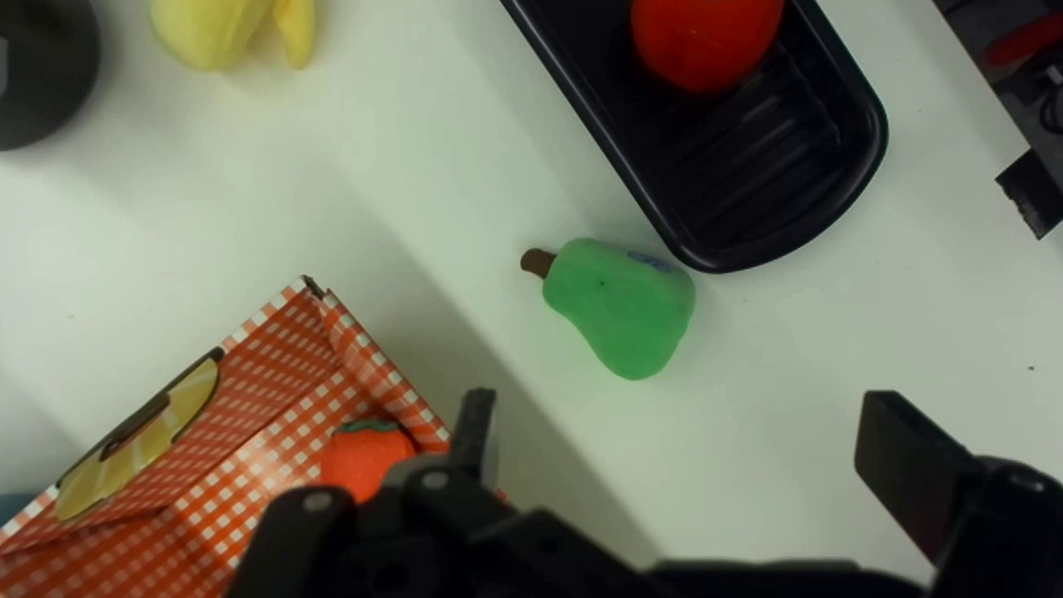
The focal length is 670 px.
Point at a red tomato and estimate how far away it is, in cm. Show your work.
Pixel: (708, 36)
Opposite edges: (634, 44), (771, 44)
Size in the image = 771 - 634 = 137 px
Physical size ≈ 7.1 cm
Distance from the camera = focal length · physical size / size in the image = 670 · 7.1 / 137 = 34.7 cm
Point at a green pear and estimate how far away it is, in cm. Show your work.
Pixel: (621, 305)
Opposite edges: (571, 240), (675, 351)
Size in the image = √((675 - 571)² + (351 - 240)²) = 152 px
Physical size ≈ 8.1 cm
Distance from the camera = focal length · physical size / size in the image = 670 · 8.1 / 152 = 35.7 cm
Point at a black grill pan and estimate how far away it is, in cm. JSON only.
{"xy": [735, 179], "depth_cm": 40.3}
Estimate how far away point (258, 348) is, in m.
0.29
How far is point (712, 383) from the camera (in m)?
0.41
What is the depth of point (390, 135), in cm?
38.1
